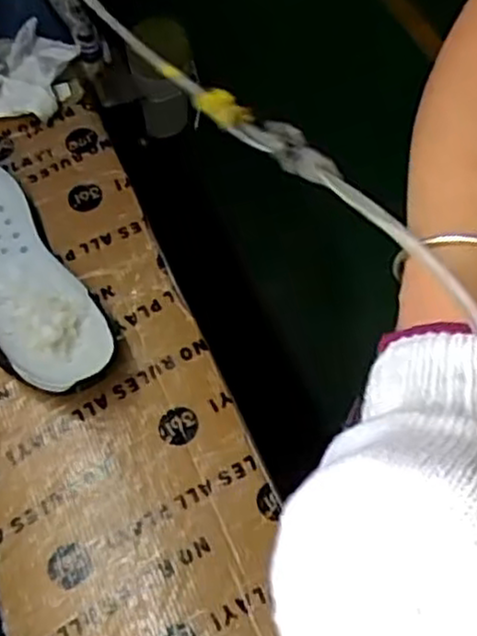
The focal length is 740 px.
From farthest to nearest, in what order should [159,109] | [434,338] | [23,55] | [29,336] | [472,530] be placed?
[159,109] → [23,55] → [29,336] → [434,338] → [472,530]

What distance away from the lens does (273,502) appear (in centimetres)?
59.9

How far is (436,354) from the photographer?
0.284 meters

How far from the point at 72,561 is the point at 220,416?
0.546 ft

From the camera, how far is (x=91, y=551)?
578mm

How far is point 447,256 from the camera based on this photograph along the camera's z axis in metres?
0.310

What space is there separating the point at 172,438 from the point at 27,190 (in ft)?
0.945

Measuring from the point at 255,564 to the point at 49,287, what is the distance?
0.963 feet

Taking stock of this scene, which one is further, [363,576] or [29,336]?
[29,336]

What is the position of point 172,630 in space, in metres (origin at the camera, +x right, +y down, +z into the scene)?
(-0.049, 0.234, 0.552)

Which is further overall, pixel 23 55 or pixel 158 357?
pixel 23 55

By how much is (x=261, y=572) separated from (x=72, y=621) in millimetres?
148

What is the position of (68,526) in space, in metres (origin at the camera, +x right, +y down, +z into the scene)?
(-0.136, 0.167, 0.588)

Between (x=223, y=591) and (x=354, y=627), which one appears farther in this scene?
(x=223, y=591)

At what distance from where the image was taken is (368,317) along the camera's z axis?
159.1 centimetres

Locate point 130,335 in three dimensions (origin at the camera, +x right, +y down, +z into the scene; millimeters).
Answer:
(-97, 16, 658)

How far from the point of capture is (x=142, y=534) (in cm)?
58.3

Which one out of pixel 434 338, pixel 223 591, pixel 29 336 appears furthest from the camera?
pixel 29 336

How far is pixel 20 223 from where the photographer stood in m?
0.672

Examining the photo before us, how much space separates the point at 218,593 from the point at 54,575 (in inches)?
5.04

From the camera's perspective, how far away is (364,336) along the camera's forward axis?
1591 mm

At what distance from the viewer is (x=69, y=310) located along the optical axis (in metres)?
0.628

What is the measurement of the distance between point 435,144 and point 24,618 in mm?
452
